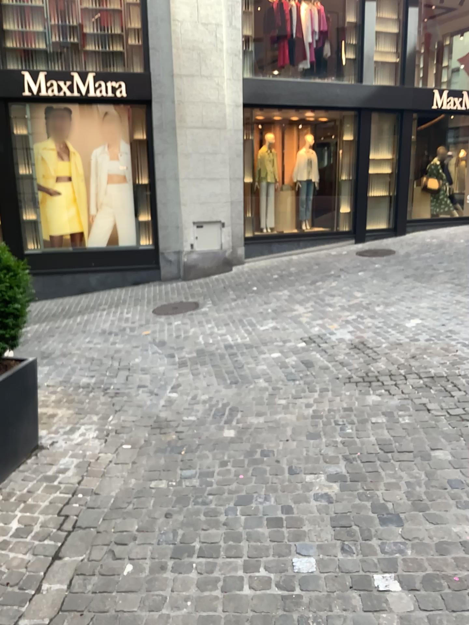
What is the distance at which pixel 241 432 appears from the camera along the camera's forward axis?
137 inches

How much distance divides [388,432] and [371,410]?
37 cm

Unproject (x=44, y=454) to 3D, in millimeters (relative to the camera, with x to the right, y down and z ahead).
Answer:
(-1174, 920, 3232)

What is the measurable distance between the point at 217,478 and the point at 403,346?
2.69 m

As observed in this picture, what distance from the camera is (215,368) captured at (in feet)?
16.0

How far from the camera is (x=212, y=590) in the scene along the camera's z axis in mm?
2045

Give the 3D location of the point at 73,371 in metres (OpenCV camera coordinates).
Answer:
(-1.49, 0.61, 4.84)

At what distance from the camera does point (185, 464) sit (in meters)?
3.10

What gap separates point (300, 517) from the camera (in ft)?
8.06

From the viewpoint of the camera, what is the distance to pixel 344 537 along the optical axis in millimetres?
2281

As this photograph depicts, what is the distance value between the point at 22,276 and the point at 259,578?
2.05 metres

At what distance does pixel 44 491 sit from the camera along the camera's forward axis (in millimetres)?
2828

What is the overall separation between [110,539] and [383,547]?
4.03 ft

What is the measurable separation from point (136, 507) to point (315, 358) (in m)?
2.59

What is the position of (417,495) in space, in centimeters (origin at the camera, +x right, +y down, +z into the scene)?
(90, 93, 256)

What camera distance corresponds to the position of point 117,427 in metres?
3.69

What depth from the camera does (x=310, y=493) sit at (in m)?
2.66
